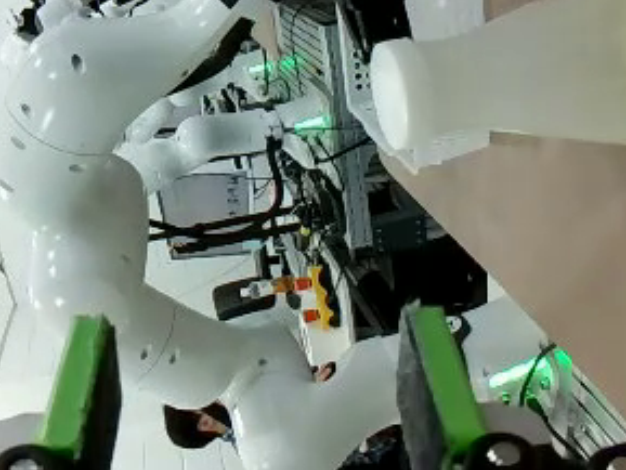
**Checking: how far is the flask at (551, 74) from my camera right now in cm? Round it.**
29

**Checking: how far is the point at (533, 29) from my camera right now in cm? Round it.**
30

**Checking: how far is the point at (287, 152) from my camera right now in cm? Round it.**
224

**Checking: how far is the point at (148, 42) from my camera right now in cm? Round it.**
62

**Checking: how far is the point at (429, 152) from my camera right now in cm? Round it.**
65

